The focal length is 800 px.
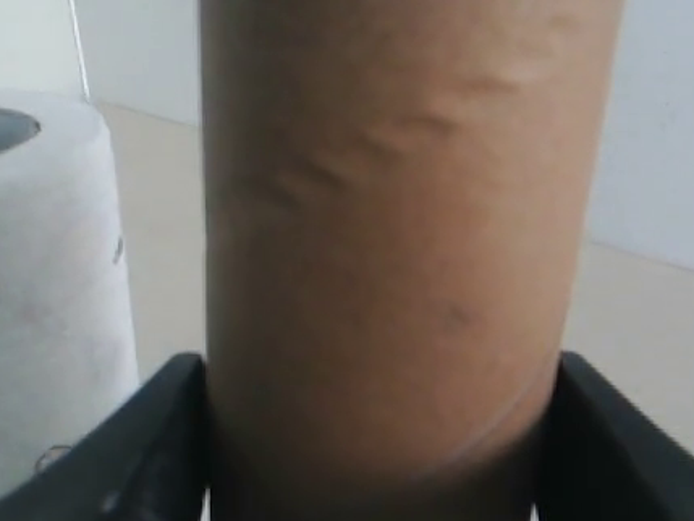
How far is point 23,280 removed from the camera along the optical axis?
17.3 cm

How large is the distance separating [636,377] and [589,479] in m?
0.437

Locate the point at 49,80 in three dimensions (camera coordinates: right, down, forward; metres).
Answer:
(-0.355, -0.216, 0.958)

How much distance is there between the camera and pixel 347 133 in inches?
3.07

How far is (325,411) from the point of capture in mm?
93

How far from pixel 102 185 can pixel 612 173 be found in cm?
51.7

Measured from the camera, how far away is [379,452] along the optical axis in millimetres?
93

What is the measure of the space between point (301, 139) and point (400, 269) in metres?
0.017

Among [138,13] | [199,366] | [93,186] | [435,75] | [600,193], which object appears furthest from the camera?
[138,13]

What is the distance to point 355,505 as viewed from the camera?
0.079 metres

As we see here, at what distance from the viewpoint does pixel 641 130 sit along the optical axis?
0.593 metres

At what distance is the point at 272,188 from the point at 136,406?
0.035m

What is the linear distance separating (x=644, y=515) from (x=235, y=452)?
0.049 m

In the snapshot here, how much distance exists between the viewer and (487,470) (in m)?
0.099

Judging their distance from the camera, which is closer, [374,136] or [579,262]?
[374,136]

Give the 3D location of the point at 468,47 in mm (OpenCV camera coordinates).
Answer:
(12, -20, 74)

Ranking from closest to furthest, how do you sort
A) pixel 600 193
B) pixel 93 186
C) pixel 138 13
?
1. pixel 93 186
2. pixel 600 193
3. pixel 138 13

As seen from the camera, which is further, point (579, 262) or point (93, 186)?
point (579, 262)

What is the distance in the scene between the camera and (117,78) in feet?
3.196

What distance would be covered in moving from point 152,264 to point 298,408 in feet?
1.876

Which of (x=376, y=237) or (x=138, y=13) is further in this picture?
(x=138, y=13)

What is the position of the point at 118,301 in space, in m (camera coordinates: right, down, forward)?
(-0.056, 0.010, 0.201)

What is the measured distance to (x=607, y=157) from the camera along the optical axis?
0.622 m
